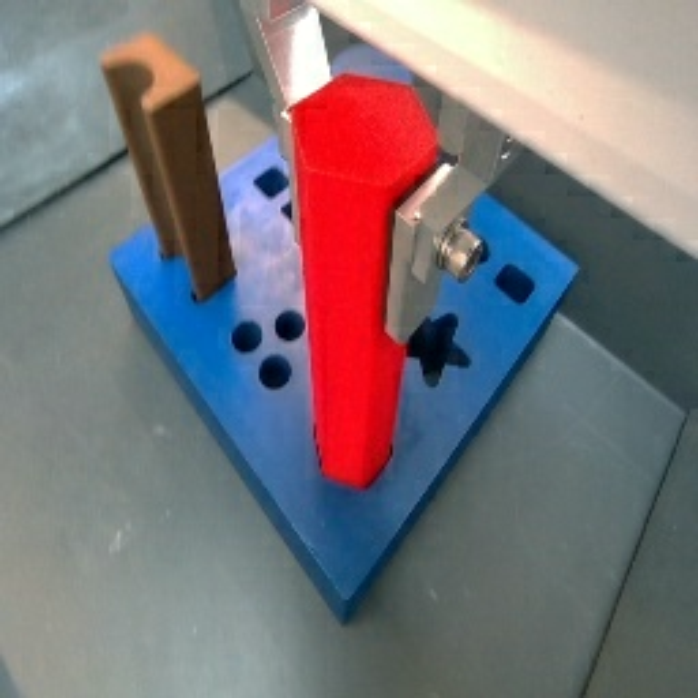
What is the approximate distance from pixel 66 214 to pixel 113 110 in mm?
90

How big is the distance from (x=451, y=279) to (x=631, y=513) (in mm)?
160

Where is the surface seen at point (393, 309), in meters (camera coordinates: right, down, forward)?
(0.016, -0.009, 0.130)

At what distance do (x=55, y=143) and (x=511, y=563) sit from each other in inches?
17.53

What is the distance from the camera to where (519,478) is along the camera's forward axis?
276 mm

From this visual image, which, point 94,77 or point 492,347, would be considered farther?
point 94,77

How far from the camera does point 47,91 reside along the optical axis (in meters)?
0.374

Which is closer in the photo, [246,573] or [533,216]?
[246,573]

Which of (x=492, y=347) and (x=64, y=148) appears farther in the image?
(x=64, y=148)

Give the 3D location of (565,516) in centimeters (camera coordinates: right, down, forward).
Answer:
(14.1, 7.9, 26.6)

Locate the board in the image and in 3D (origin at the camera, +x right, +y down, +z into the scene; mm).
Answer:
(344, 538), at (2, 69, 207)

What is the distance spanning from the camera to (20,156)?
364mm

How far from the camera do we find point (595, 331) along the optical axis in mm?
321

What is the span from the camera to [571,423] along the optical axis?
29.4 centimetres

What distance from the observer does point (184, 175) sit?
0.216 metres

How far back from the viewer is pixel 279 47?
12.8 cm

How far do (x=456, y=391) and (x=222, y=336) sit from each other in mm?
141

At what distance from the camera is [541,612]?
0.241 metres
